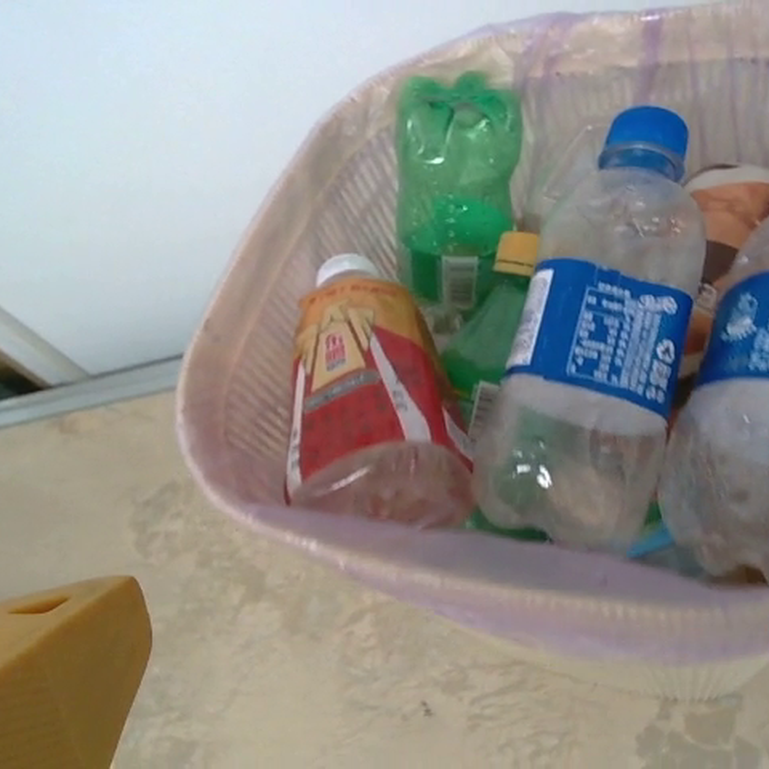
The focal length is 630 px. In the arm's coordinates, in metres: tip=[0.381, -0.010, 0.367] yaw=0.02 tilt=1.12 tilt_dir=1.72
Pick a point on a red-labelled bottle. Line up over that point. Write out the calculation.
Red-labelled bottle: pixel (364, 401)
Where the gripper would land: below the image
Offset right in the image ≈ -0.050 m
Offset up in the image ≈ 0.086 m
Image right, in the arm's axes = (cos(yaw), sin(yaw)) = (cos(0.02), sin(0.02)) = (1.000, 0.020)
Image up, in the arm's axes = (-sin(yaw), cos(yaw)) = (-0.020, 1.000)
Move = offset right * image right + offset up * image up = -0.050 * (1.000, 0.020) + 0.086 * (-0.020, 1.000) = (-0.052, 0.085) m
New position = tip + move = (0.381, -0.010) + (-0.052, 0.085) = (0.329, 0.075) m
Length of the move = sqrt((-0.052)^2 + 0.085^2) = 0.100 m
Lined up before the move (within 0.02 m)? 0.100 >= 0.02, so no
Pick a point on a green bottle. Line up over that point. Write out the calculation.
Green bottle: pixel (452, 177)
Where the gripper would land: below the image
Offset right in the image ≈ -0.027 m
Offset up in the image ≈ 0.216 m
Image right, in the arm's axes = (cos(yaw), sin(yaw)) = (cos(0.02), sin(0.02)) = (1.000, 0.020)
Image up, in the arm's axes = (-sin(yaw), cos(yaw)) = (-0.020, 1.000)
Move = offset right * image right + offset up * image up = -0.027 * (1.000, 0.020) + 0.216 * (-0.020, 1.000) = (-0.031, 0.215) m
New position = tip + move = (0.381, -0.010) + (-0.031, 0.215) = (0.350, 0.205) m
Length of the move = sqrt((-0.031)^2 + 0.215^2) = 0.217 m
Lined up before the move (within 0.02 m)? 0.217 >= 0.02, so no
